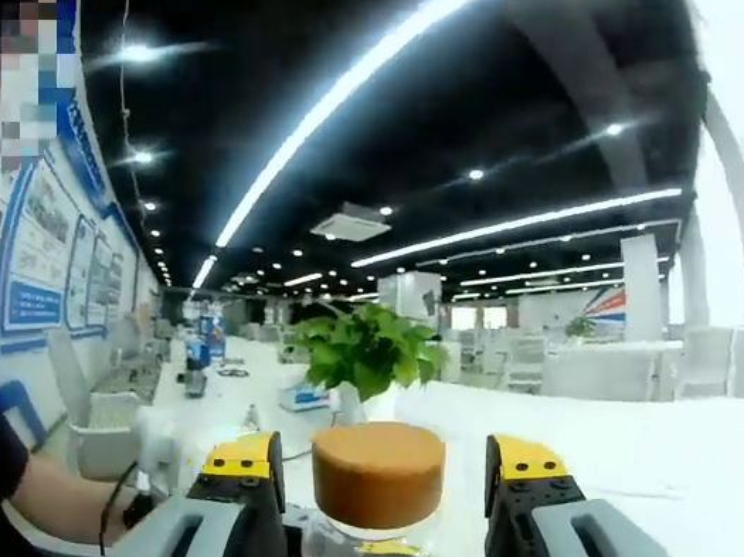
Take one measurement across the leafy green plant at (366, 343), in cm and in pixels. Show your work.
Real size ≈ 21.1 cm
Edge pixels: (356, 307), (381, 393)
Apparent size = sqrt((381 - 356)^2 + (393 - 307)^2) = 90 px
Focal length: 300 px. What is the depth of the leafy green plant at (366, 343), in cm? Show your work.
Depth = focal length * real size / apparent size = 300 * 21.1 / 90 = 70.3 cm
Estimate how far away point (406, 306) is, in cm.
501.5
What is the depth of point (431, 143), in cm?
271.4
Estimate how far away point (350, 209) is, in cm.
395.4
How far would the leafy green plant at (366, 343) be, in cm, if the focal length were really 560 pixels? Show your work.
Depth = focal length * real size / apparent size = 560 * 21.1 / 90 = 131.3 cm
